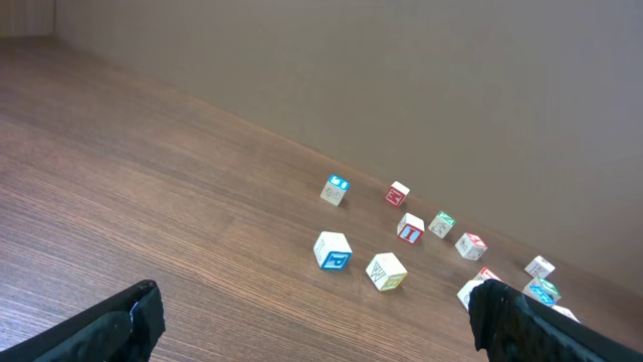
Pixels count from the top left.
<question>On which side of the white cube at (385,269) does the gripper appear in the picture, right or left?
a: right
b: left</question>
<answer>b: left</answer>
<question>Relative to the white cube at (385,269), how far left/right, up/down and forward/back is the pale cube at (332,249), using the camera's directions?
a: 6.0 centimetres to the right, 2.5 centimetres down, 1.1 centimetres back
b: 6.0 centimetres to the left, 2.5 centimetres up, 1.1 centimetres back
c: 6.0 centimetres to the right, 2.5 centimetres up, 1.1 centimetres back
d: 6.0 centimetres to the left, 2.5 centimetres down, 1.1 centimetres back</question>
<answer>b: 6.0 centimetres to the left, 2.5 centimetres up, 1.1 centimetres back</answer>
